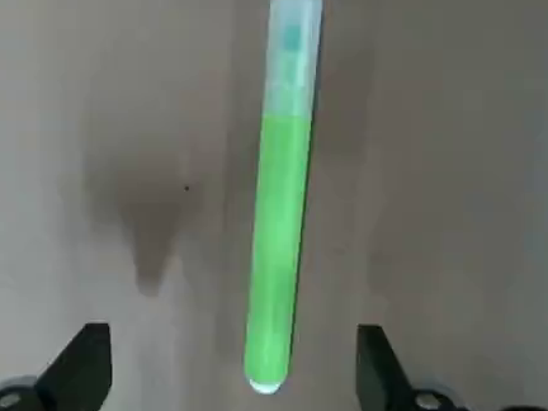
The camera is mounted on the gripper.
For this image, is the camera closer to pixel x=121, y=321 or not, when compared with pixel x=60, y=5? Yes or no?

no

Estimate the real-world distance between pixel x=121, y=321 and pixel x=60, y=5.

0.108 m

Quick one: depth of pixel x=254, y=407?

0.189 m

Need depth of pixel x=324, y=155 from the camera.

0.158 m

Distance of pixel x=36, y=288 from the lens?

0.173 m

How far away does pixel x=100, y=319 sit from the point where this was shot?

0.177 m

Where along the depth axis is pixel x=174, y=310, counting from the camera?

0.176 m

